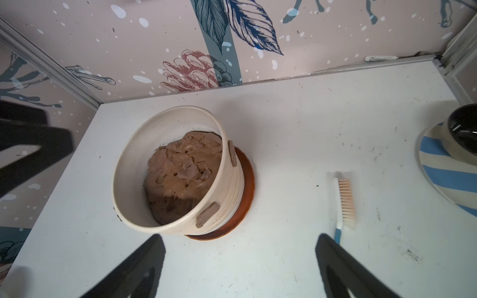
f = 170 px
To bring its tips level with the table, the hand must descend 28.1 cm.
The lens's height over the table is 38.6 cm.
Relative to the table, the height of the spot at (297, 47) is 5.2 cm.
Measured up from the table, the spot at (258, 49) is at 6.8 cm.
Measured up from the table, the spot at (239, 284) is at 0.0 cm.
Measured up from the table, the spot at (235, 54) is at 6.4 cm.
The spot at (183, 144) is 11.3 cm above the table.
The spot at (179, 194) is 11.4 cm above the table.
